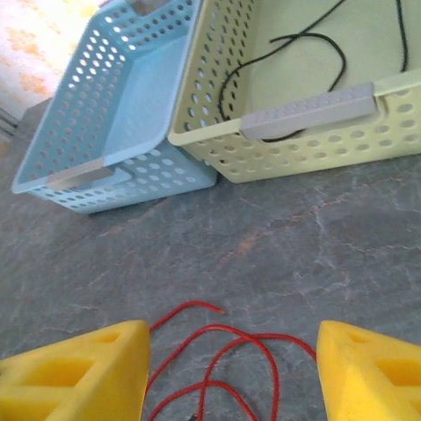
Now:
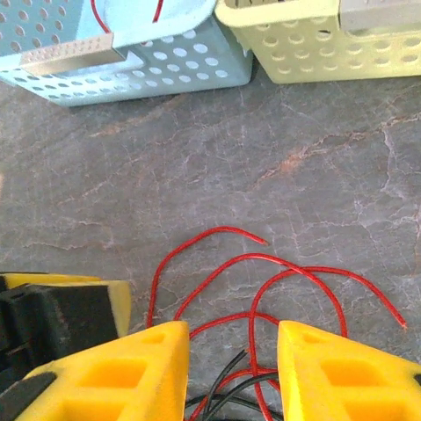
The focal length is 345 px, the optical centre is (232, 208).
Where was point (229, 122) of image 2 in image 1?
[201, 216]
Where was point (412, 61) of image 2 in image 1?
[324, 156]
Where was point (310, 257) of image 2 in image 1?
[260, 325]
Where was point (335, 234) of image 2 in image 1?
[279, 303]
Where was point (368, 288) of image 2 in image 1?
[307, 352]
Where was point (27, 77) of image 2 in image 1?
[54, 193]
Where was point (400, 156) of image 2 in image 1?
[329, 232]
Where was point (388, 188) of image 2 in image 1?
[321, 259]
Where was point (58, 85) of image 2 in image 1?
[76, 197]
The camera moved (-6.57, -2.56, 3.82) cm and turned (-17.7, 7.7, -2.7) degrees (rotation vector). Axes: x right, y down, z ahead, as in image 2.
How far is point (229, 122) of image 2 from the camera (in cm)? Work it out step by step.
Match in image 1: (201, 216)
Lens distortion: small
Corrected for the turn = (201, 216) rotated by (17.7, -7.7, 2.7) degrees = (153, 103)
Disparity in x = 153 - 229 = -76 px
Pixels from centre = 153 - 232 = -79 px
Depth = (focal length × move right - pixels from centre × move ahead) / disparity = (345 × (-6.57) - (-79) × 3.82) / (-76) = (-2266.65 - (-301.78)) / (-76) = -1964.87 / (-76) = 25.9 cm
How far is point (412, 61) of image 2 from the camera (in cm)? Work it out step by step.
Match in image 1: (324, 156)
Lens distortion: small
Corrected for the turn = (324, 156) rotated by (17.7, -7.7, 2.7) degrees = (287, 45)
Disparity in x = 287 - 412 = -125 px
Pixels from centre = 287 - 232 = 55 px
Depth = (focal length × move right - pixels from centre × move ahead) / disparity = (345 × (-6.57) - 55 × 3.82) / (-125) = (-2266.65 - 210.1) / (-125) = -2476.75 / (-125) = 19.8 cm
